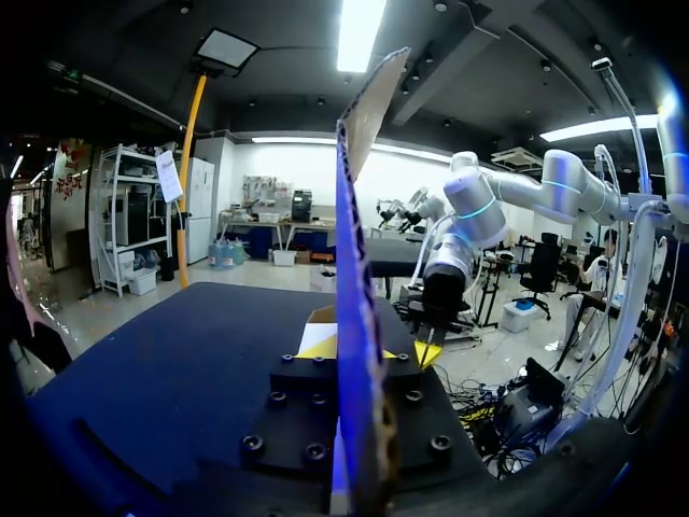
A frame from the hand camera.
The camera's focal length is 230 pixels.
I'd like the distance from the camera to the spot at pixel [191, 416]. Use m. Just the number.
0.19
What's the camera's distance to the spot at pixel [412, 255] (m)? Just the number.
1.56
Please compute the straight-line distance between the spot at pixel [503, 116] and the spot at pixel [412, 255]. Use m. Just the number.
4.10
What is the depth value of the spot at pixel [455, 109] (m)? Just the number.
3.48
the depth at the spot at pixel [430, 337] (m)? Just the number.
0.32
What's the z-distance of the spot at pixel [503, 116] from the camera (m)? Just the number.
3.11
